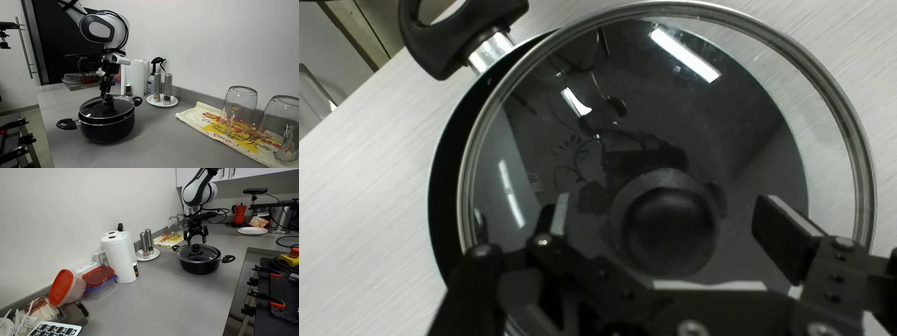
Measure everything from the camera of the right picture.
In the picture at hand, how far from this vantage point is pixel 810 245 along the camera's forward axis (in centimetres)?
12.5

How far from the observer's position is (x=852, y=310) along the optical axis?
0.08m

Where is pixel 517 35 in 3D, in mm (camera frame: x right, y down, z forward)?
(-76, -125, 320)

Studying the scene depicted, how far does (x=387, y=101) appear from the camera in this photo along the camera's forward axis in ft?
1.09

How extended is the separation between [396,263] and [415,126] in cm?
14.2

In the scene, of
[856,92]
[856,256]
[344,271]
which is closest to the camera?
[856,256]

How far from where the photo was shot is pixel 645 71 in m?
0.20

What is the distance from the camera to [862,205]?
187 mm

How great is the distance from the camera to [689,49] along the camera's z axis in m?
0.20

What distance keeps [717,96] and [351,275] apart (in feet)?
1.28

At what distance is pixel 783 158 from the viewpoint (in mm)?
200

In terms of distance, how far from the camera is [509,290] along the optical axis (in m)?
0.11

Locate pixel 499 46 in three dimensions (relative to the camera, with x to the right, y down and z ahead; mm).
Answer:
(-64, -79, 221)

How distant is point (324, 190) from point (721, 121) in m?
0.38

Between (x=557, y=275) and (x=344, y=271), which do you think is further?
(x=344, y=271)

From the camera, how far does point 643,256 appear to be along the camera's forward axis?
16.7 centimetres

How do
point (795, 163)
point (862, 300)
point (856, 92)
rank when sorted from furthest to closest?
point (856, 92)
point (795, 163)
point (862, 300)

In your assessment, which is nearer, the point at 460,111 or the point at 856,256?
the point at 856,256

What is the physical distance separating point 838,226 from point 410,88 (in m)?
0.43

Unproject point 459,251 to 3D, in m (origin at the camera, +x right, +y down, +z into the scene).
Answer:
(-0.094, 0.056, 0.232)

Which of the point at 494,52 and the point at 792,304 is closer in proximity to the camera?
the point at 792,304

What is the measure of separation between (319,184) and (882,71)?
1.789 ft

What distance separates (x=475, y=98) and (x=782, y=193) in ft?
0.65
